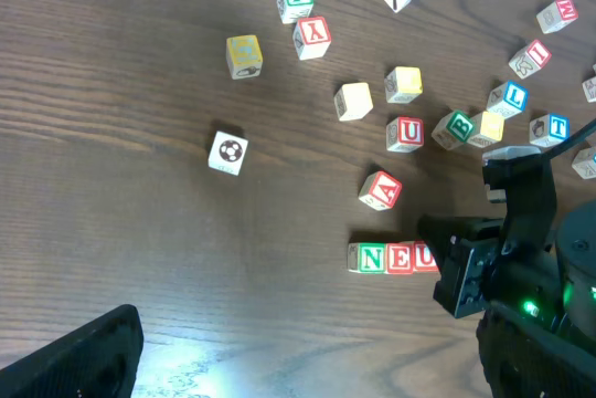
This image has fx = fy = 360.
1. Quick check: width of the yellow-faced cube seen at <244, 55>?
Approx. 34 mm
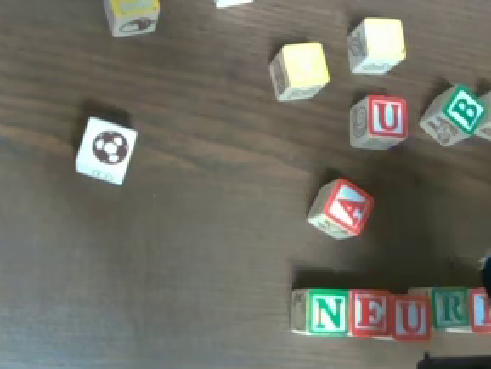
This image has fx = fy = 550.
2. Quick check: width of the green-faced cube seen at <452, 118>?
Approx. 37 mm
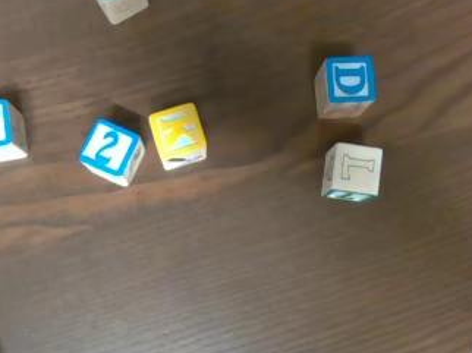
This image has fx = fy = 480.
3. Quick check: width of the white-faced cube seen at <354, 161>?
Approx. 34 mm
